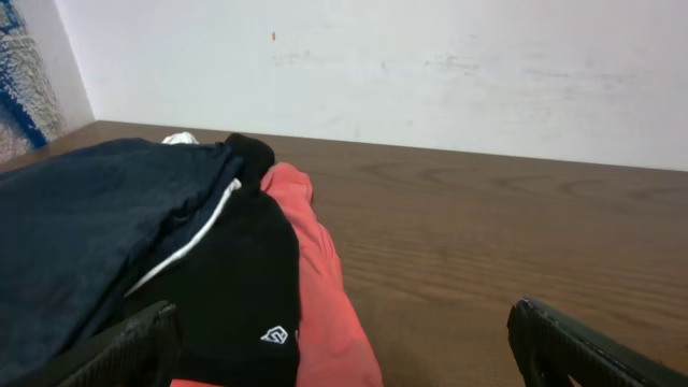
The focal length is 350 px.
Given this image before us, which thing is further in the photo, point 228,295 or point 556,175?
point 556,175

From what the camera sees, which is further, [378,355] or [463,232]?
[463,232]

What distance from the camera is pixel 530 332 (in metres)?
0.086

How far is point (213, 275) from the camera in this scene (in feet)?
0.998

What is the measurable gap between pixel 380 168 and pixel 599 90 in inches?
14.16

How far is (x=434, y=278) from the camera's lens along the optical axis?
339mm

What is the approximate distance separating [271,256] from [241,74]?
37.4 cm

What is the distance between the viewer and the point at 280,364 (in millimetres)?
241

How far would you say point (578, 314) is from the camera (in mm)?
308

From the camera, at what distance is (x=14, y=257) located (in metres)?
0.277

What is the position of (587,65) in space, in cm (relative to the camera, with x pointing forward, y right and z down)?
(51.7, 35.9, -19.3)

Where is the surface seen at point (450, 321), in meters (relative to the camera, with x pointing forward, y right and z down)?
(0.296, 0.088, 0.108)

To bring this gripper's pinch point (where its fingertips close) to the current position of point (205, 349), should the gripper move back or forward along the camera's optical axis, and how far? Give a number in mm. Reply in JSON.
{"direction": "forward", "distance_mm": 150}

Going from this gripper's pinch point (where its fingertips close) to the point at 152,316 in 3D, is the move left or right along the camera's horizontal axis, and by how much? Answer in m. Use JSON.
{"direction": "left", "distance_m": 0.045}

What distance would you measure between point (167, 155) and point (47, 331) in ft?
0.882

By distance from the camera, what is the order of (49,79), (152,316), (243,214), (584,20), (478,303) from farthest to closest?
1. (49,79)
2. (584,20)
3. (243,214)
4. (478,303)
5. (152,316)

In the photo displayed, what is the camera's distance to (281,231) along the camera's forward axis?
362 mm

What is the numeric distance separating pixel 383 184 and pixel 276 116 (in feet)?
0.800

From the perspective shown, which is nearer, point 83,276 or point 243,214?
point 83,276

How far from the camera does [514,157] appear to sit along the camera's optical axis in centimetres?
59.1

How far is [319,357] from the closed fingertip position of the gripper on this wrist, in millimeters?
178

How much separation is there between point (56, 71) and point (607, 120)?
903 millimetres

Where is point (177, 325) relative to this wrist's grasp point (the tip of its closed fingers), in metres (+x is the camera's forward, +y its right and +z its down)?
(0.000, -0.045, 0.002)

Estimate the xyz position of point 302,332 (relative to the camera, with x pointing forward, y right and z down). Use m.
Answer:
(0.269, -0.034, 0.107)

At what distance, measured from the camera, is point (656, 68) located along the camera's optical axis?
0.509 meters

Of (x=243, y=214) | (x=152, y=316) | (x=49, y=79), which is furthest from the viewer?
(x=49, y=79)

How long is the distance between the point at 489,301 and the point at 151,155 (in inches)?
17.20
